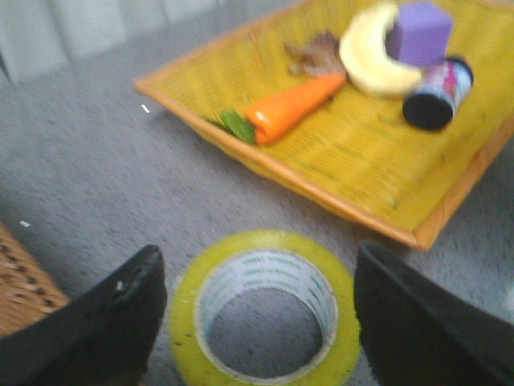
**Question:** Determine whether the gripper is lined up with the yellow tape seen at <290, 263> to a tolerance of 44 mm.
**Answer:** no

**Question:** Distance and direction, both horizontal and vertical, from the gripper's aim to the banana seen at <375, 72>? Reply in plain English.
**Answer:** Translate 135 mm right and 26 mm up.

**Question:** What horizontal-and-vertical displacement aligns the gripper with the purple block seen at <418, 39>? Reply in plain English.
**Answer:** Just 189 mm right and 59 mm up.

**Question:** Give the horizontal offset in the image from the fingertips to the small printed bottle seen at <430, 106>. Reply in plain English.
**Answer:** Probably 176 mm right.

**Question:** How far is the yellow tape seen at <290, 263> from where the picture was taken? Reply in plain English.
**Answer:** Estimated at 260 mm.

